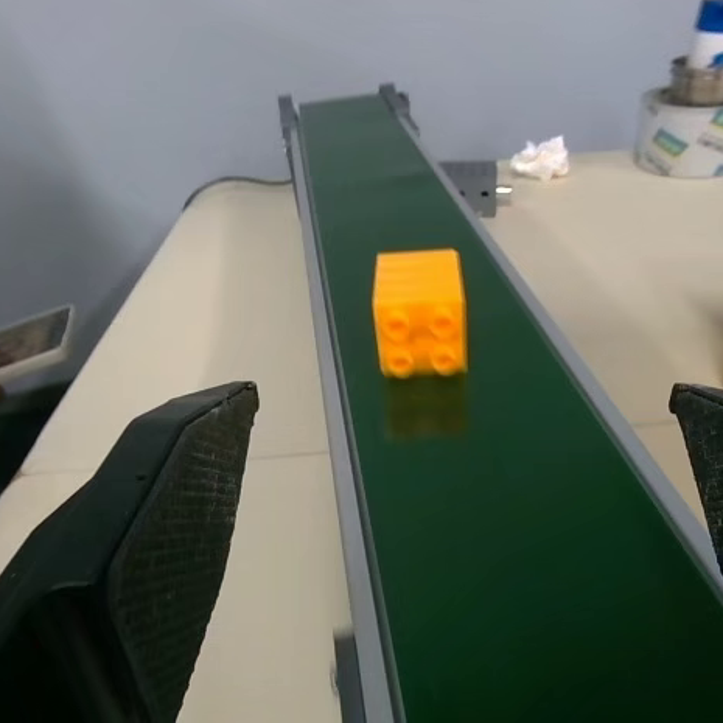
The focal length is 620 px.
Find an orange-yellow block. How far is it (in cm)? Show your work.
Position in the image: (420, 330)
Endpoints: (373, 316), (463, 311)
Size in pixels = sqrt((463 - 373)**2 + (316 - 311)**2) = 90 px
Actual size ~ 2.9 cm
Distance from the camera = focal length * actual size / size in pixels = 620 * 2.9 / 90 = 20.0 cm
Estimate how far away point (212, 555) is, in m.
0.08
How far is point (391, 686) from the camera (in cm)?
12.8
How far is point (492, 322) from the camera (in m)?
0.24
